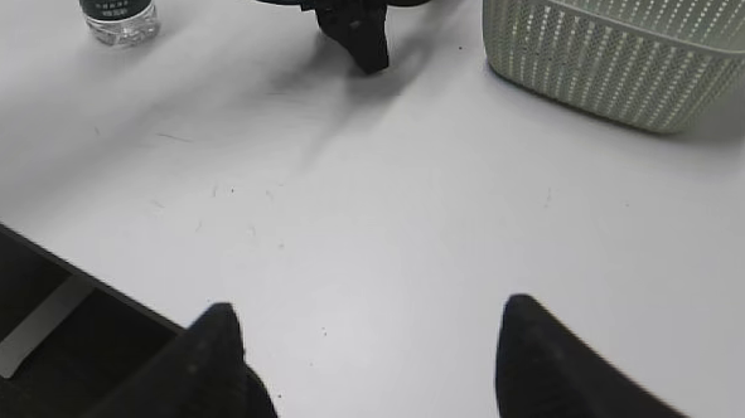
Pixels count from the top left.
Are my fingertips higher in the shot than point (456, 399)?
Yes.
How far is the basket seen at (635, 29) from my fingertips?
14.4 in.
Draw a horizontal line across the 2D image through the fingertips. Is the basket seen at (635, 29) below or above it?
Above.
